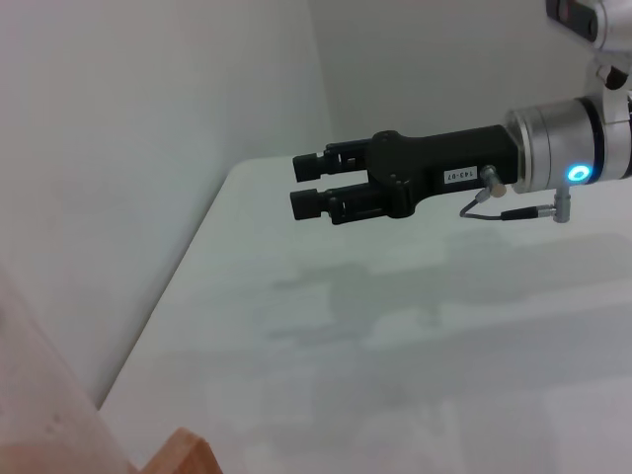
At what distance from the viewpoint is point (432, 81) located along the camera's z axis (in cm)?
98.8

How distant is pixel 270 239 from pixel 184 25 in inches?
9.19

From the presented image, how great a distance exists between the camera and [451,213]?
55.3 centimetres

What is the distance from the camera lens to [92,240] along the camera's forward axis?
465 millimetres

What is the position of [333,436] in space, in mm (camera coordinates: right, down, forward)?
(16, 128, 390)

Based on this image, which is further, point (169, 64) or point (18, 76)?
point (169, 64)

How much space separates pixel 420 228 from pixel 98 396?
0.304 m

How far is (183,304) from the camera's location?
53.2cm

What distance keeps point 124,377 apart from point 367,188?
254mm

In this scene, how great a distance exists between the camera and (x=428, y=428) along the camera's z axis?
0.381m

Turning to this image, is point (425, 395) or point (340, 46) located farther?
point (340, 46)

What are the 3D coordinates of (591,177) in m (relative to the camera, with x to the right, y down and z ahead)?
(0.165, -0.036, 0.355)

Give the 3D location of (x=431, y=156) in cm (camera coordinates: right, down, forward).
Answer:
(7.4, -5.0, 36.4)

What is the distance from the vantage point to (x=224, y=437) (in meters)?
0.408

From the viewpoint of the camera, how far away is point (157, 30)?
559 mm

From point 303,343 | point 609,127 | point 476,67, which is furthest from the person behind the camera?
point 476,67

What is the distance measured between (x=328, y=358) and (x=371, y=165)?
15.4 centimetres

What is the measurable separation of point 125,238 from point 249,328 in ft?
0.424

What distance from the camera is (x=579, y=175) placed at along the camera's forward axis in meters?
0.353

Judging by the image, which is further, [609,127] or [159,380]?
[159,380]

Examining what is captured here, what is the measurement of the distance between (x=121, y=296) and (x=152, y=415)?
0.109 metres

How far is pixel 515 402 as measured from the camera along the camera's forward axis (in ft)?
1.254

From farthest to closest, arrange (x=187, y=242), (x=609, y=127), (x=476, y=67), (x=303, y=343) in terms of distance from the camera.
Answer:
(x=476, y=67) > (x=187, y=242) > (x=303, y=343) > (x=609, y=127)
